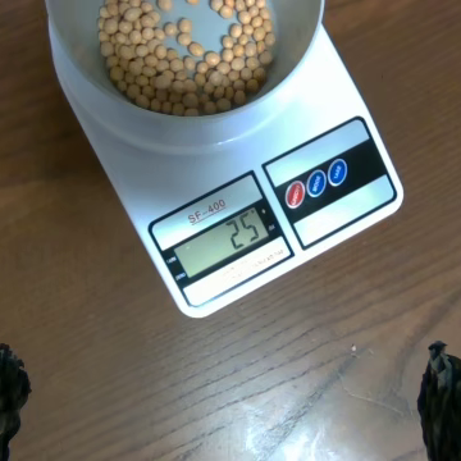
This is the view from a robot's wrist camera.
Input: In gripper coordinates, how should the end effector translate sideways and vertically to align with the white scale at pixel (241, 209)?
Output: 9 millimetres right, 21 millimetres down
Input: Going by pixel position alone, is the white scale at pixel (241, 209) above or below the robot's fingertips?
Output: above
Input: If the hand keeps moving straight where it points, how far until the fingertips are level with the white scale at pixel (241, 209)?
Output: 148 millimetres
